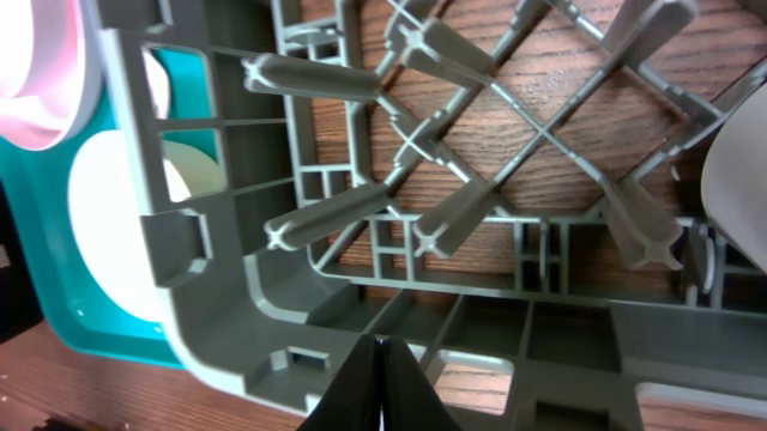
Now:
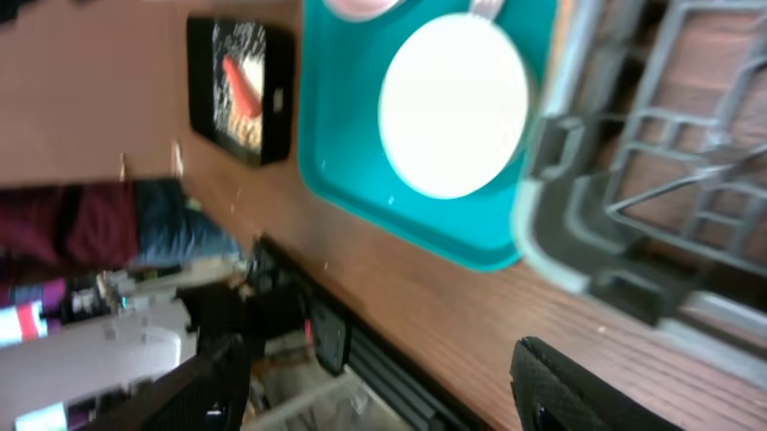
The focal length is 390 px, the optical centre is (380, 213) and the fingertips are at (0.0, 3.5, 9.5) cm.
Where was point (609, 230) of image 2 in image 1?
[313, 292]
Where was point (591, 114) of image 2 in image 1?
[220, 192]
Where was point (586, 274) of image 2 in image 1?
[239, 374]
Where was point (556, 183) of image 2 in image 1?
[201, 278]
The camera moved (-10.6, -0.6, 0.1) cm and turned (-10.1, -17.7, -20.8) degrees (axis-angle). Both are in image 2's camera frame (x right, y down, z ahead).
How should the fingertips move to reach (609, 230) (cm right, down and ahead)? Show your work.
Same point in image 1: (313, 292)
Lens distortion: small
Corrected for the turn = (313, 292) rotated by (10.1, 17.7, 20.8) degrees = (421, 216)
Disparity in x = 421 − 609 = -188 px
Pixels from centre = 421 − 380 = 41 px
Depth = (focal length × move right − pixels from centre × move ahead) ÷ disparity = (390 × (-10.6) − 41 × 0.1) ÷ (-188) = (-4134 − 4.1) ÷ (-188) = -4138.1 ÷ (-188) = 22.0 cm
Right of the camera ≈ 13.1 cm
Down from the camera ≈ 0.9 cm
From the fingertips = (right, down, depth) − fingertips = (13.1, 0.9, 22.0) − (0.0, 3.5, 9.5) = (13.1, -2.6, 12.5) cm
Between the fingers? no
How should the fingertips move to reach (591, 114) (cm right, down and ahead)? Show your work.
Same point in image 1: (220, 192)
Lens distortion: small
Corrected for the turn = (220, 192) rotated by (10.1, 17.7, 20.8) degrees = (372, 93)
Disparity in x = 372 − 591 = -219 px
Pixels from centre = 372 − 380 = -8 px
Depth = (focal length × move right − pixels from centre × move ahead) ÷ disparity = (390 × (-10.6) − (-8) × 0.1) ÷ (-219) = (-4134 − (-0.8)) ÷ (-219) = -4133.2 ÷ (-219) = 18.9 cm
Right of the camera = (x − centre x) × depth ÷ focal length = (591 − 380) × 18.9 ÷ 390 = 10.2 cm
Down from the camera = (y − centre y) × depth ÷ focal length = (114 − 213) × 18.9 ÷ 390 = -4.8 cm
From the fingertips = (right, down, depth) − fingertips = (10.2, -4.8, 18.9) − (0.0, 3.5, 9.5) = (10.2, -8.3, 9.4) cm
Between the fingers? no
